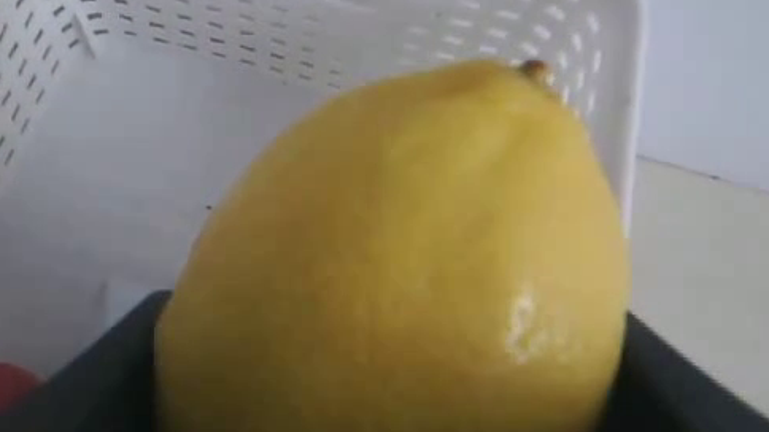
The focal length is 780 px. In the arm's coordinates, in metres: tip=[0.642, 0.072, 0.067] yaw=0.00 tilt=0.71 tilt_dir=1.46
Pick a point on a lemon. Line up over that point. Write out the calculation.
Lemon: at (394, 307)
Spot straight below the gripper: (385, 352)
Error right in the image ≈ -0.004 m
Error up in the image ≈ 0.001 m
Image right, in the arm's axes = (cos(yaw), sin(yaw)) = (cos(0.00), sin(0.00)) = (1.000, 0.000)
Image up, in the arm's axes = (-sin(yaw), cos(yaw)) = (0.000, 1.000)
Move = error right × image right + error up × image up = -0.004 × (1.000, 0.000) + 0.001 × (0.000, 1.000) = (-0.004, 0.001) m
Goal = tip + move = (0.642, 0.072) + (-0.004, 0.001) = (0.638, 0.073) m
Length of the move = √((-0.004)² + 0.001²) = 0.004 m
Lined up already (within 0.02 m)? 0.004 < 0.02, so yes
